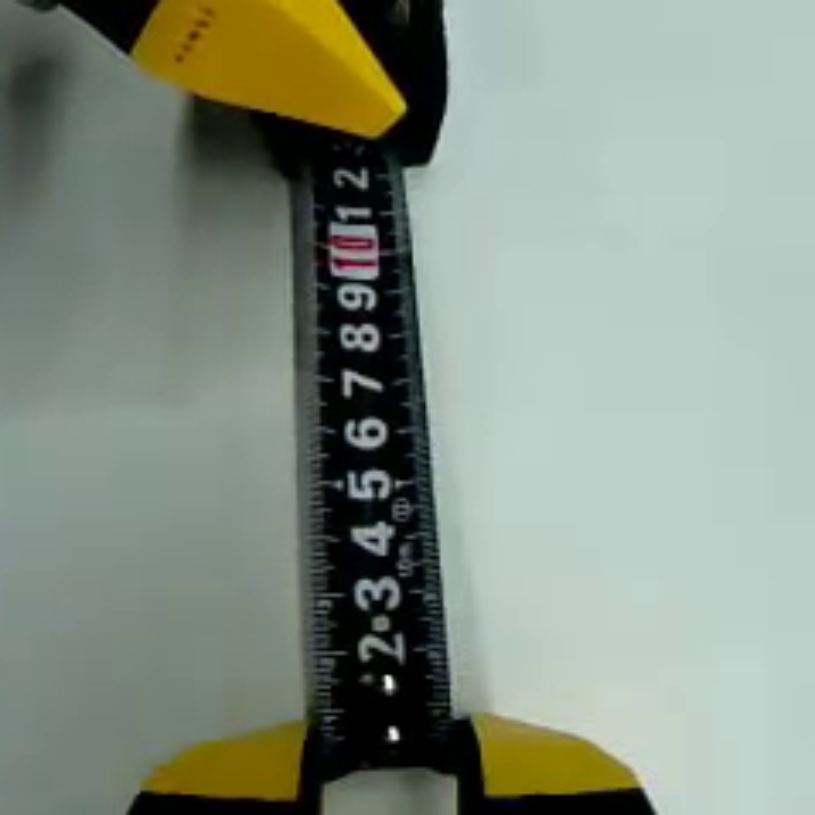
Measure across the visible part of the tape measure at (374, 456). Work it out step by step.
True size ~ 2.2 cm
Opposite edges: (306, 459), (429, 454)
Size in pixels = sqrt((429 - 306)**2 + (459 - 454)**2) = 123 px
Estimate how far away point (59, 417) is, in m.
0.149
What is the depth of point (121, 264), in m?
0.162
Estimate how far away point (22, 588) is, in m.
0.136
